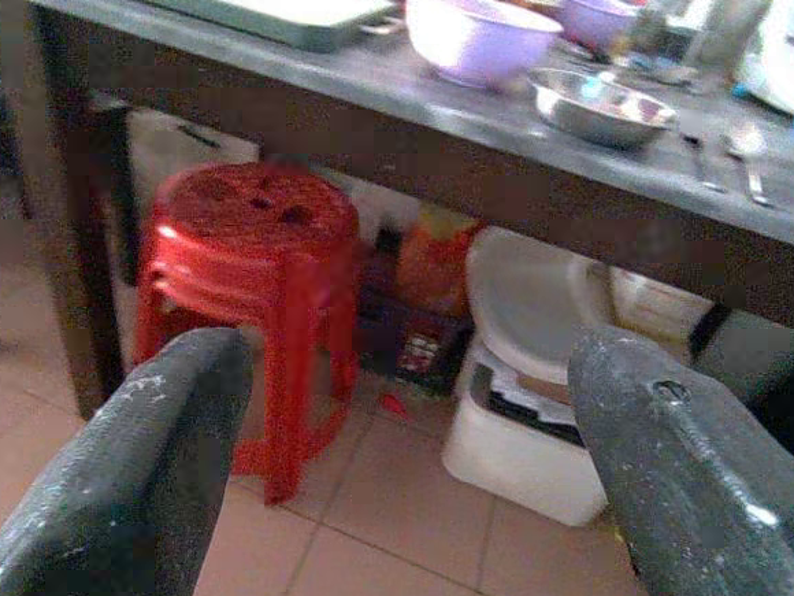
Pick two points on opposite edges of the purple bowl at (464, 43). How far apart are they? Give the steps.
Real span ~ 12.6 cm
Opposite edges: (412, 43), (551, 43)
Apparent span = 551 - 412 = 139 px
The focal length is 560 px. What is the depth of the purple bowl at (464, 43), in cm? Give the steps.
Distance from the camera = focal length * real span / apparent span = 560 * 12.6 / 139 = 50.8 cm
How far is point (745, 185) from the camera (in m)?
0.46
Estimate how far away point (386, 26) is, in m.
0.64
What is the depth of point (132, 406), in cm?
6.8
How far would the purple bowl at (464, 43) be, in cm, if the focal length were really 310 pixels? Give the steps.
Distance from the camera = focal length * real span / apparent span = 310 * 12.6 / 139 = 28.1 cm
